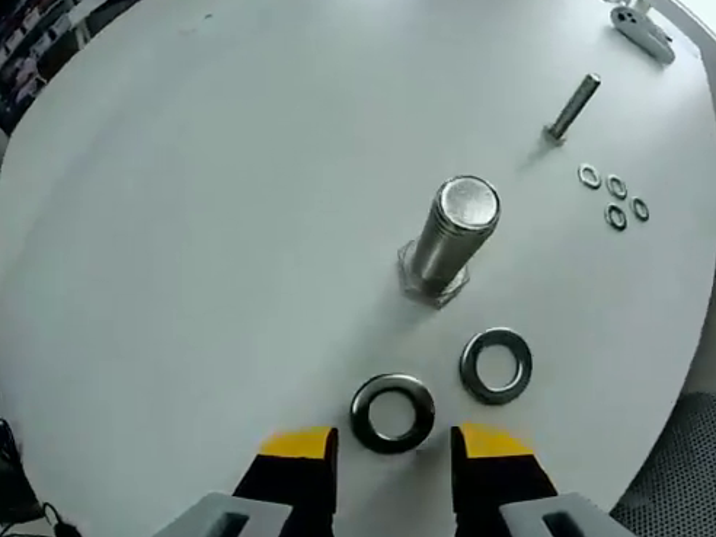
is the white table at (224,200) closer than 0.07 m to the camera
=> no
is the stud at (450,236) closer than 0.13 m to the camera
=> yes
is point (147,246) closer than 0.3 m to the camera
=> yes
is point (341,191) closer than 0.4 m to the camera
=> yes
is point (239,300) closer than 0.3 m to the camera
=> yes
